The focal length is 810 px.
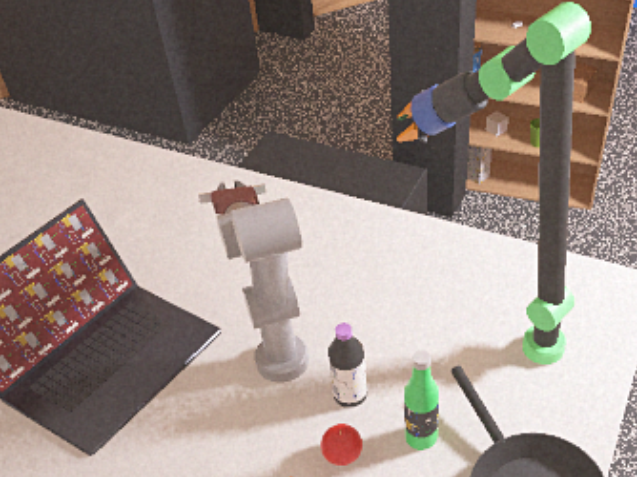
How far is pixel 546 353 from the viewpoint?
152.3 centimetres

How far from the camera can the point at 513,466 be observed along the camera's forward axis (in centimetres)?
137.7

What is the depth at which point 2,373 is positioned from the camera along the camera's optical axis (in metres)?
1.602

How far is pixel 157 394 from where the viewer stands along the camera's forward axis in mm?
1584

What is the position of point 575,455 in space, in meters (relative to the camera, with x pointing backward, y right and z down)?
(-1.349, 0.452, 0.381)

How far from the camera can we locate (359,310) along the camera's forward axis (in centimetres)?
170.4

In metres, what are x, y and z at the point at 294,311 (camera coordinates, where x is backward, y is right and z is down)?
(-1.475, -0.041, 0.133)

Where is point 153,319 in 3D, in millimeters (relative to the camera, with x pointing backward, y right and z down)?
(-1720, -333, 169)

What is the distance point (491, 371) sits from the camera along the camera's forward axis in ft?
5.077

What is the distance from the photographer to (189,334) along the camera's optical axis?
167.9cm

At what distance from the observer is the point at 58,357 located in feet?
5.466

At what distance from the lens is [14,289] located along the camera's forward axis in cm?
161.2
